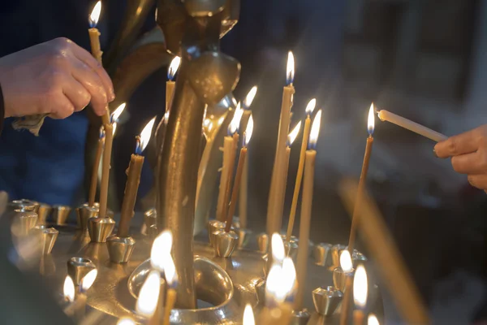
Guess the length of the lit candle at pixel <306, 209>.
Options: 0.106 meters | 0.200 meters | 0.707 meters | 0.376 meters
0.200 meters

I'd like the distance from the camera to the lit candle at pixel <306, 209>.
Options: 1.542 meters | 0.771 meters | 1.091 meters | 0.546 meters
0.771 meters

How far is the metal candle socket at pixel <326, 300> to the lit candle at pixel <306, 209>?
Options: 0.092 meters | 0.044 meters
0.092 meters

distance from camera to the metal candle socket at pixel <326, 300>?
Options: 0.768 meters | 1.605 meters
0.768 meters

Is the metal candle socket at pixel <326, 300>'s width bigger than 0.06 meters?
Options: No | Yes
No

